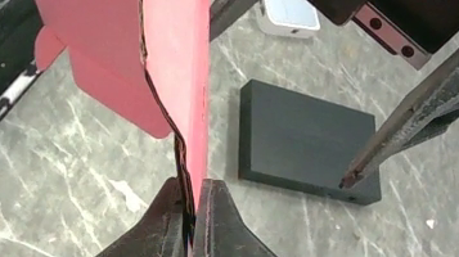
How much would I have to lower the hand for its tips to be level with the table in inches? about 12.6 inches
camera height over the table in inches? about 17.7 inches
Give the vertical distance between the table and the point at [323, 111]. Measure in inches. about 0.9 inches
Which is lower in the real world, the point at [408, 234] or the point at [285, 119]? the point at [408, 234]
